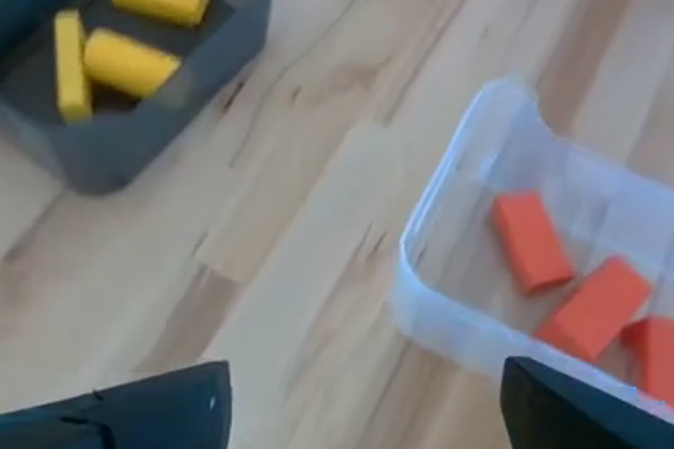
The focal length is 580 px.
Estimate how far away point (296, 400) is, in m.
0.320
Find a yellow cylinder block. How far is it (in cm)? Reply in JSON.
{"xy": [127, 65], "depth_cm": 35.8}
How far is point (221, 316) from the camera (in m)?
0.334
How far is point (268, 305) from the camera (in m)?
0.339
